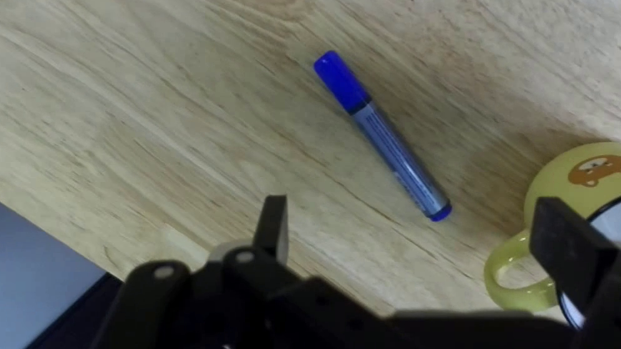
Point [491, 336] is at a depth of 0.090 m.
The range offset of point [30, 257] beyond point [618, 73] is 0.722 m.
The camera sees the blue marker at [385, 137] at a depth of 0.278 m.
